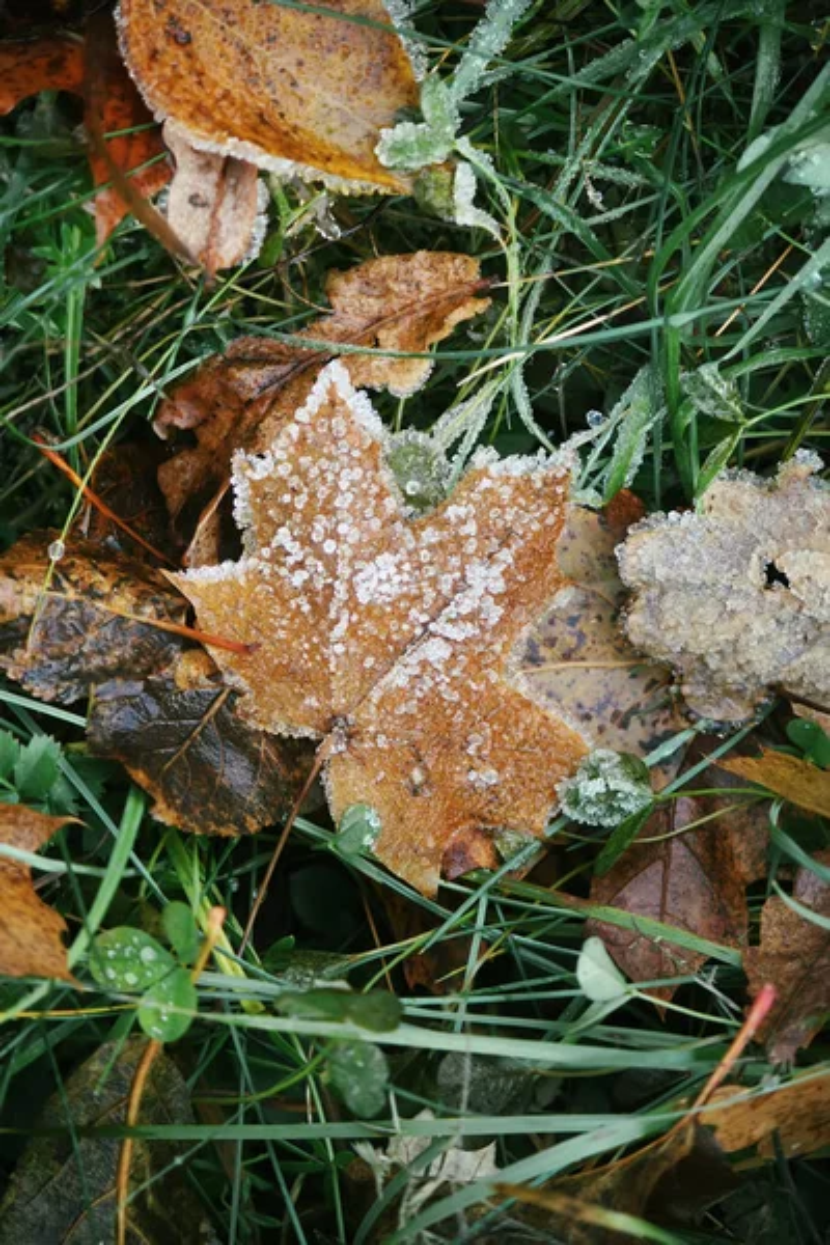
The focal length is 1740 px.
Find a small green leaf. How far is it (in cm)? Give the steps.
Pixel: (129, 959)
Endpoints: (90, 957), (175, 963)
Size in the image = sqrt((175 - 90)^2 + (963 - 957)^2) = 85 px
Real size: about 1.3 cm
Depth = focal length * real size / size in the image = 1740 * 1.3 / 85 = 26.6 cm
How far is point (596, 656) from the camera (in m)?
0.29
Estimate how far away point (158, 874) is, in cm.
29.5
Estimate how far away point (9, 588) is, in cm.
27.7
